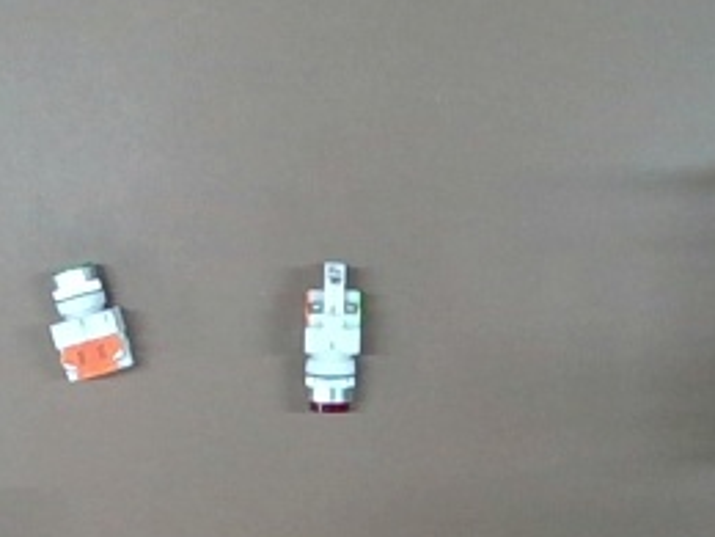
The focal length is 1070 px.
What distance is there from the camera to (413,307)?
2.056 feet

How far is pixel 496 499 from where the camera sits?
2.075 feet

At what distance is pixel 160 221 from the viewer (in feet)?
2.019

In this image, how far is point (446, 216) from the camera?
62.7cm

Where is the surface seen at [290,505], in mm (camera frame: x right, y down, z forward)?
(-40, 141, 624)

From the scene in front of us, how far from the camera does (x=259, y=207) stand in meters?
0.619

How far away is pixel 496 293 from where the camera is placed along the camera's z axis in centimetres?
63.0

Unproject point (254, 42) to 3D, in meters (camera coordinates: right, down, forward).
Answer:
(-0.060, -0.126, 0.617)

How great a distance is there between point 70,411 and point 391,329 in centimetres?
19.5

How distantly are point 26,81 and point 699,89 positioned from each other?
383 mm

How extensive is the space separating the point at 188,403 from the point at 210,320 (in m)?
0.050

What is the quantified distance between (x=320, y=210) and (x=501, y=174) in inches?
4.16

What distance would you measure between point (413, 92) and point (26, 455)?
0.309 m

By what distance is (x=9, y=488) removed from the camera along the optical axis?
612 mm

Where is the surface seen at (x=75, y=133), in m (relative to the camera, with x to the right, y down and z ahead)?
(-0.162, -0.077, 0.611)

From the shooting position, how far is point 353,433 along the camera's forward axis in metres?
0.626

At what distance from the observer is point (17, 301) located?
61.0 cm

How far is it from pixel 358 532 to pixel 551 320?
6.62 inches
